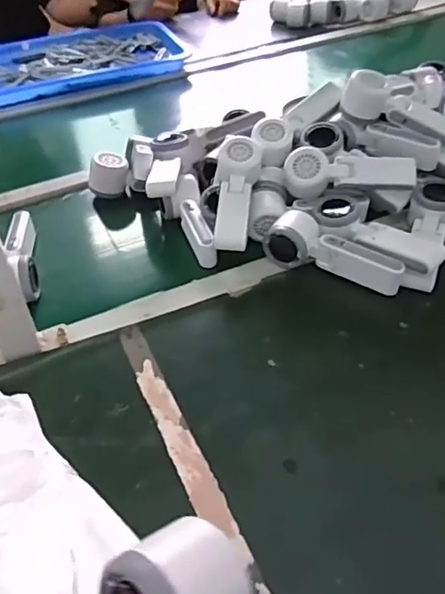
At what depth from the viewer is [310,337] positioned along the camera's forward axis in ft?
1.984

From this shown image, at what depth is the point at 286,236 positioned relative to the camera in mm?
672

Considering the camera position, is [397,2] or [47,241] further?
[397,2]

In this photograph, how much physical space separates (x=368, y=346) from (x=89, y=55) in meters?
1.018

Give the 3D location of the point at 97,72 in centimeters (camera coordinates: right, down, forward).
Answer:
(-26.4, -47.5, 114.1)

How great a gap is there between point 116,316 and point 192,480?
0.769 feet

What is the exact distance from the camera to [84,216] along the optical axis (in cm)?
83.9

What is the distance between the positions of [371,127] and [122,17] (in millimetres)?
1084

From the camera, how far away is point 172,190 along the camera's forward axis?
0.709 m

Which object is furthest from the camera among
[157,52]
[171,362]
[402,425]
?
[157,52]

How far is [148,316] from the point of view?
0.655 metres

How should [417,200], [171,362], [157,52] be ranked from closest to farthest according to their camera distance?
[171,362] → [417,200] → [157,52]

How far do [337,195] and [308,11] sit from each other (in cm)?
84.3

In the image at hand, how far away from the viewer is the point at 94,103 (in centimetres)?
115.3

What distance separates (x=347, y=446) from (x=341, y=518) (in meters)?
0.067

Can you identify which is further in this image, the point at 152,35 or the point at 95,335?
the point at 152,35

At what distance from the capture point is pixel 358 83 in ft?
2.452

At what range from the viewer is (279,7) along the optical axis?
1.388 metres

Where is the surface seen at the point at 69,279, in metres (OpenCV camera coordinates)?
(-0.205, -0.023, 0.731)

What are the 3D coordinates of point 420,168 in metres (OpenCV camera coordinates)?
(0.266, -0.173, 0.748)

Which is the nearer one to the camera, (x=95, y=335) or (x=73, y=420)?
(x=73, y=420)

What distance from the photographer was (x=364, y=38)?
1378 mm

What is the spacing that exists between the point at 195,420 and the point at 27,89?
896 mm
